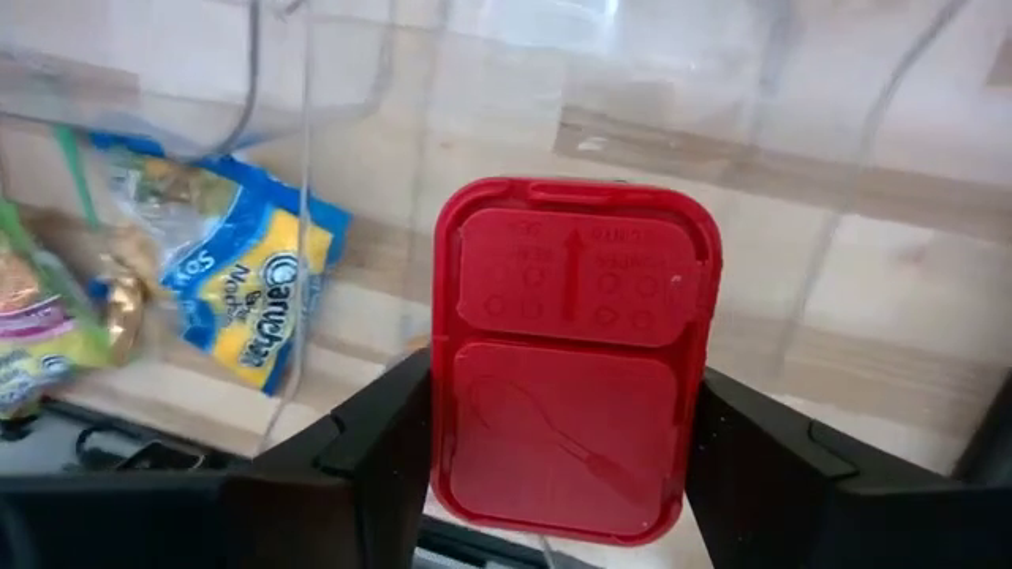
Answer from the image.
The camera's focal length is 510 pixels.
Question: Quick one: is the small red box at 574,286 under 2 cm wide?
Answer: nope

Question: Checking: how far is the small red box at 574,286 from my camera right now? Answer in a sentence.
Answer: In this image, the depth of the small red box at 574,286 is roughly 0.086 m.

